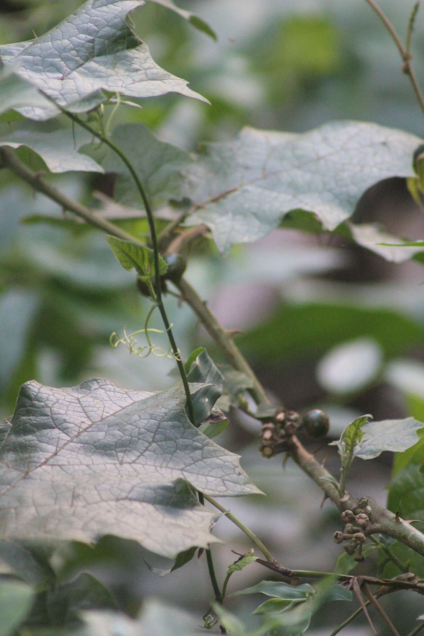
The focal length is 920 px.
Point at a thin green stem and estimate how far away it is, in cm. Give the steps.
Location: (155, 252)
Edge pixels: (56, 104), (193, 422)
Apparent size = sqrt((193 - 56)^2 + (422 - 104)^2) = 346 px
Real size ≈ 13.9 cm
Depth = focal length * real size / apparent size = 920 * 13.9 / 346 = 37.0 cm
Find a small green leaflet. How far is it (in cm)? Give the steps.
Location: (136, 258)
Edge pixels: (106, 239), (162, 274)
Apparent size = sqrt((162 - 106)^2 + (274 - 239)^2) = 66 px
Real size ≈ 2.7 cm
Depth = focal length * real size / apparent size = 920 * 2.7 / 66 = 37.6 cm
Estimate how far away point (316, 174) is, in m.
0.490
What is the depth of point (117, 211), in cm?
53.0
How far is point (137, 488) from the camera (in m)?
0.347
